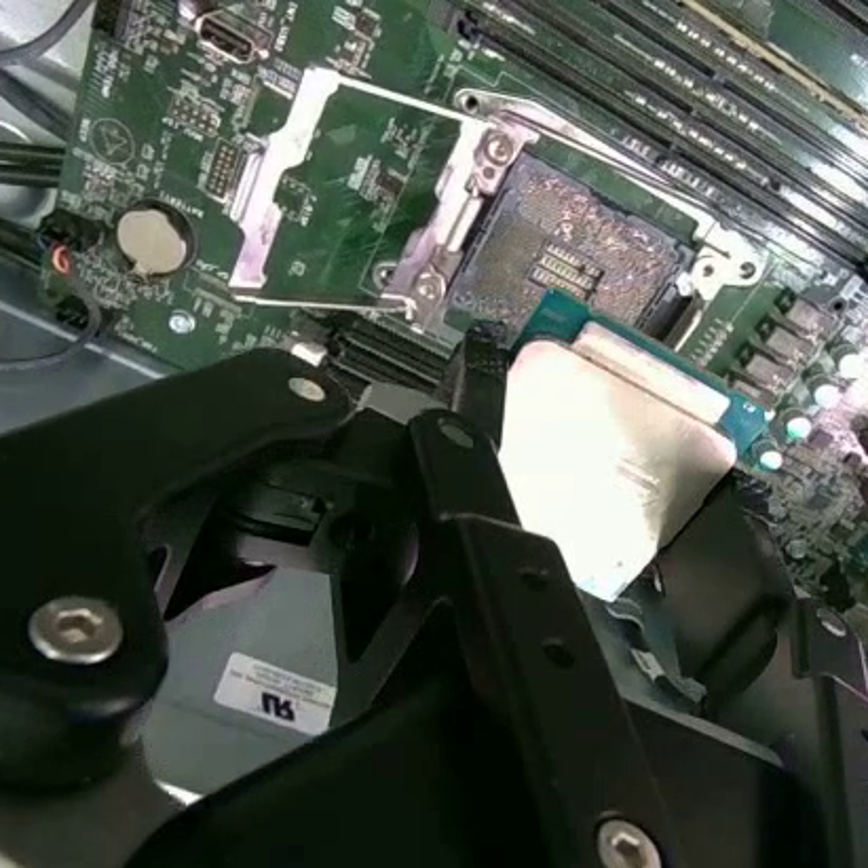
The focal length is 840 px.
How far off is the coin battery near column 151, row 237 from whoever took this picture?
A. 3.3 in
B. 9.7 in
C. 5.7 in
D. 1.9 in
B. 9.7 in
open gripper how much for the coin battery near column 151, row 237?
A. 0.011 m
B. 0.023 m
B. 0.023 m
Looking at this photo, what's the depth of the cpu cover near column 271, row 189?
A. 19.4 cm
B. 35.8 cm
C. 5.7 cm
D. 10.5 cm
A. 19.4 cm
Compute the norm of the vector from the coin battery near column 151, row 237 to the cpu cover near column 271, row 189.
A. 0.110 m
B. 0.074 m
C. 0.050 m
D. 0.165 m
B. 0.074 m
